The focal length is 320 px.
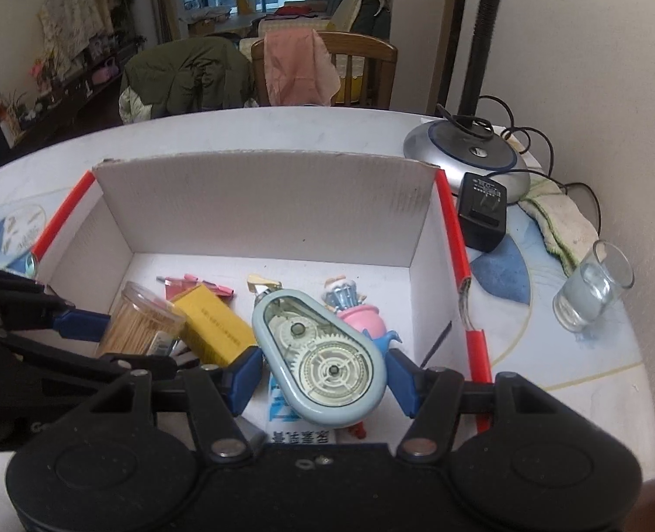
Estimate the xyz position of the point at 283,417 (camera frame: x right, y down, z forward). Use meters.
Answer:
(-0.026, 0.091, 0.180)

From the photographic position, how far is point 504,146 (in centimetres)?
37.9

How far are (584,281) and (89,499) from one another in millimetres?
325

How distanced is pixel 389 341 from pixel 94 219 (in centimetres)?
25.3

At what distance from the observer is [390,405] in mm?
208

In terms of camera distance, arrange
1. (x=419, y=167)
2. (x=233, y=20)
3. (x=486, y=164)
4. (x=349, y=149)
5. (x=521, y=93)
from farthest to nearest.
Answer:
(x=233, y=20) → (x=521, y=93) → (x=349, y=149) → (x=486, y=164) → (x=419, y=167)

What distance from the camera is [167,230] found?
0.26 metres

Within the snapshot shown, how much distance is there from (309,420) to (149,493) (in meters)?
0.09

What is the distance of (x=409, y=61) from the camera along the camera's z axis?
1627 mm

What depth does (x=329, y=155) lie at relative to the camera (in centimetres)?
20.7

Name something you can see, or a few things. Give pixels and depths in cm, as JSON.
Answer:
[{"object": "pale blue correction tape dispenser", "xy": [319, 356], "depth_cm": 13.8}, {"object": "black power adapter", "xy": [483, 212], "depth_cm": 27.5}]

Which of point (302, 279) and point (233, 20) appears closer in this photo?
point (302, 279)

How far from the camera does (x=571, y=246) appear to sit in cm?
29.0

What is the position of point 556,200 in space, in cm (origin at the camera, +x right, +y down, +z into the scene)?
(30.0, -8.9, 34.3)

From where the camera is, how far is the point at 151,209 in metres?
0.24

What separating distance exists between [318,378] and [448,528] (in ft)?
0.33

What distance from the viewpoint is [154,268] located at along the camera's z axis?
0.28m

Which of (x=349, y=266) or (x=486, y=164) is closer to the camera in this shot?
(x=349, y=266)
